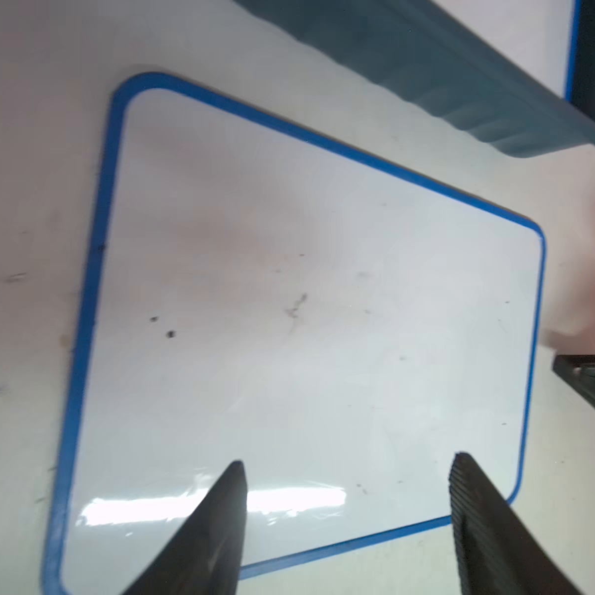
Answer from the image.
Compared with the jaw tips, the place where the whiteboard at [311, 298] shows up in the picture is higher.
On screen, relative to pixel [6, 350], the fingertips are lower.
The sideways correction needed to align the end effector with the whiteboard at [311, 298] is 0.5 in to the left.
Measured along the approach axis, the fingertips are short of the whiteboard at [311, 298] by 3.8 in.
